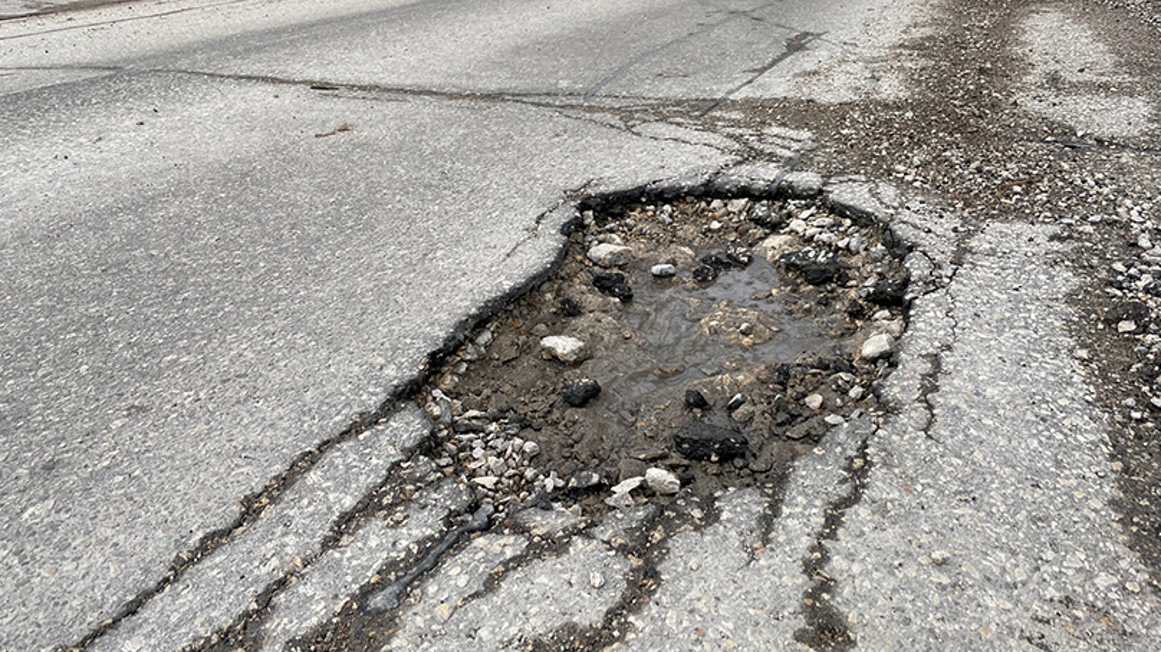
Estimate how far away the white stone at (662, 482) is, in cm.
213.7
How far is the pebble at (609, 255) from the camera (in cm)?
336.5
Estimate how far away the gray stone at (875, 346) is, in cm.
262.9
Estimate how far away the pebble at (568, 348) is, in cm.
278.3
